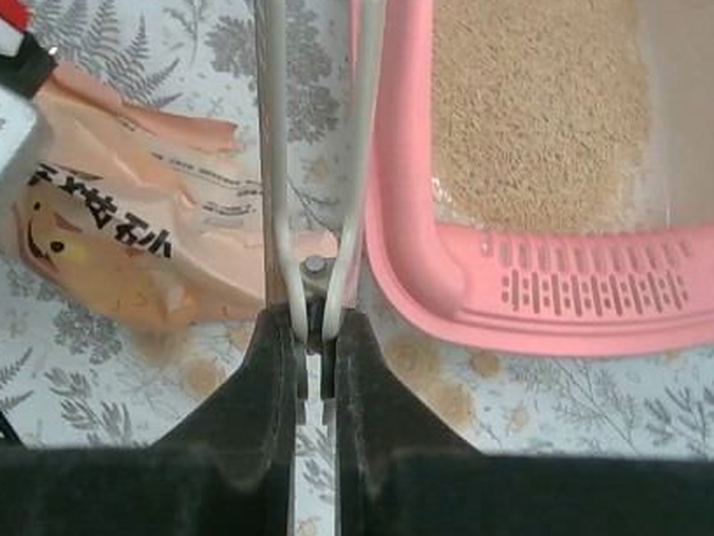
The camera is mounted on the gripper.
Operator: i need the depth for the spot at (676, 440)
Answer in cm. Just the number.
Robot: 51.2
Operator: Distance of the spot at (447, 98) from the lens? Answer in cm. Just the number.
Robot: 51.6
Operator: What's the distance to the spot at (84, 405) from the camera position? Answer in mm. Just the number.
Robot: 446
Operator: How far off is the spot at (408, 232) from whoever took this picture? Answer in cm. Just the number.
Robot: 40.1
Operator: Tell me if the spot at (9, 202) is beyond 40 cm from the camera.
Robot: no
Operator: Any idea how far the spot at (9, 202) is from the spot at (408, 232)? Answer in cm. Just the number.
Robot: 23.8
